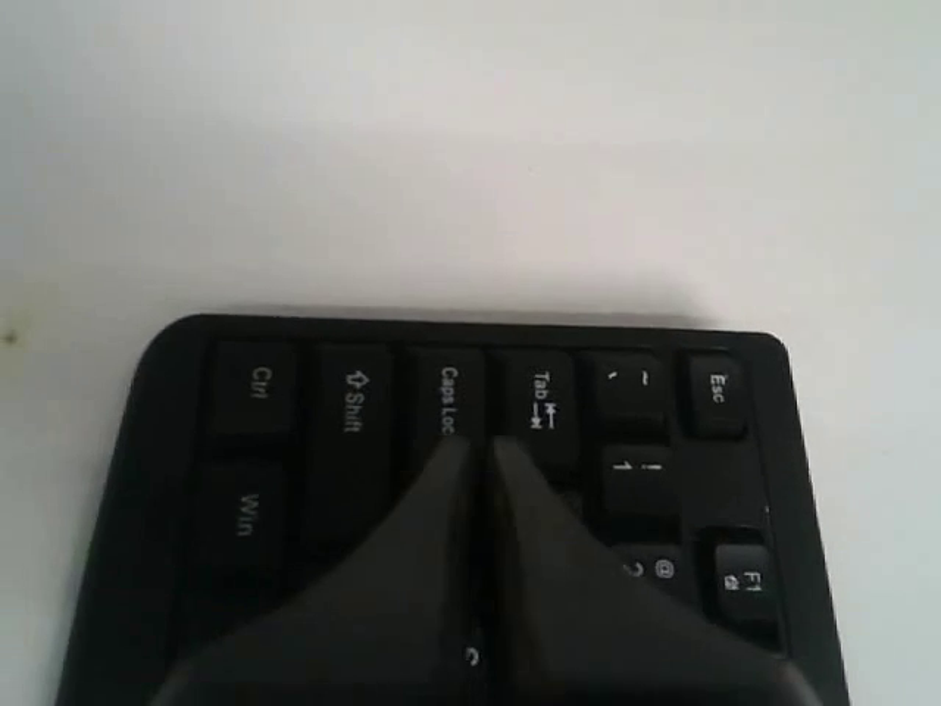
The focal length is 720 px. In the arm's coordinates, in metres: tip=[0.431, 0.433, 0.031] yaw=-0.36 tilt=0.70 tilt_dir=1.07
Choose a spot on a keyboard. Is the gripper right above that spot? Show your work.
Keyboard: at (281, 390)
Spot straight below the gripper: (450, 536)
Offset right in the picture ≈ -0.037 m
Offset up in the picture ≈ 0.027 m
Picture right, in the arm's axes = (cos(yaw), sin(yaw)) = (cos(-0.36), sin(-0.36)) = (0.936, -0.352)
Picture up, in the arm's axes = (-sin(yaw), cos(yaw)) = (0.352, 0.936)
Move = offset right × picture right + offset up × picture up = -0.037 × (0.936, -0.352) + 0.027 × (0.352, 0.936) = (-0.025, 0.038) m
New position = tip + move = (0.431, 0.433) + (-0.025, 0.038) = (0.406, 0.471) m
Distance to move = √((-0.025)² + 0.038²) = 0.045 m
Lined up (within 0.02 m)? 0.045 ≥ 0.02, so no
